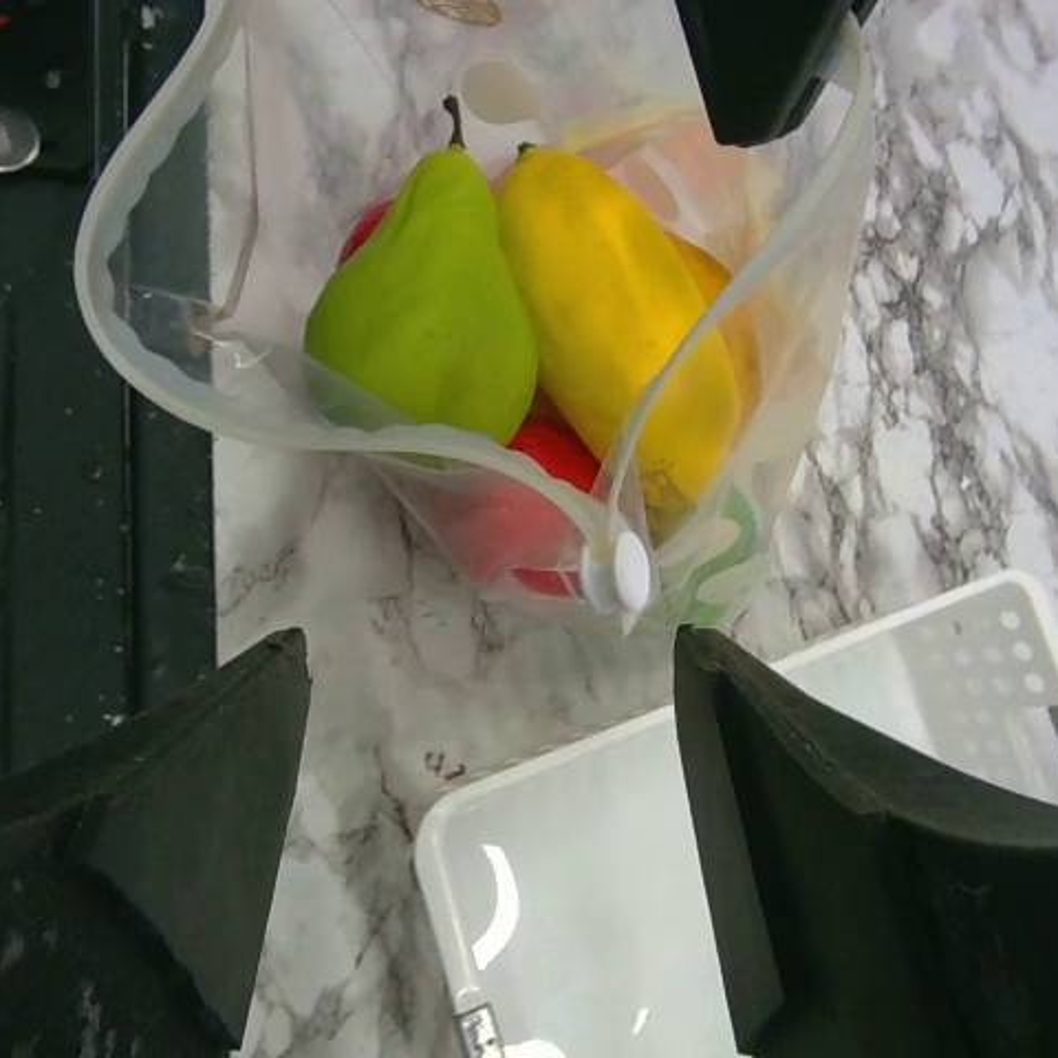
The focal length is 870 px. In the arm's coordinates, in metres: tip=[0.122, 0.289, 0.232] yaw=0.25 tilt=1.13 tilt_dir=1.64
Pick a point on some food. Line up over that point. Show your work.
Food: at (613, 296)
Where the gripper would land: (327, 702)
Offset right in the image ≈ 0.053 m
Offset up in the image ≈ 0.105 m
Image right, in the arm's axes = (cos(yaw), sin(yaw)) = (cos(0.25), sin(0.25)) = (0.969, 0.247)
Image up, in the arm's axes = (-sin(yaw), cos(yaw)) = (-0.247, 0.969)
Move = offset right * image right + offset up * image up = 0.053 * (0.969, 0.247) + 0.105 * (-0.247, 0.969) = (0.025, 0.115) m
New position = tip + move = (0.122, 0.289) + (0.025, 0.115) = (0.147, 0.404) m
Length of the move = sqrt(0.025^2 + 0.115^2) = 0.118 m
Lined up to begin with (within 0.02 m)? 0.118 >= 0.02, so no
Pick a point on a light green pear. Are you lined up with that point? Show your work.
Light green pear: at (422, 320)
Where the gripper would land: (327, 702)
Offset right in the image ≈ -0.001 m
Offset up in the image ≈ 0.091 m
Image right, in the arm's axes = (cos(yaw), sin(yaw)) = (cos(0.25), sin(0.25)) = (0.969, 0.247)
Image up, in the arm's axes = (-sin(yaw), cos(yaw)) = (-0.247, 0.969)
Move = offset right * image right + offset up * image up = -0.001 * (0.969, 0.247) + 0.091 * (-0.247, 0.969) = (-0.023, 0.088) m
New position = tip + move = (0.122, 0.289) + (-0.023, 0.088) = (0.099, 0.377) m
Length of the move = sqrt((-0.023)^2 + 0.088^2) = 0.091 m
Lined up (within 0.02 m)? 0.091 >= 0.02, so no
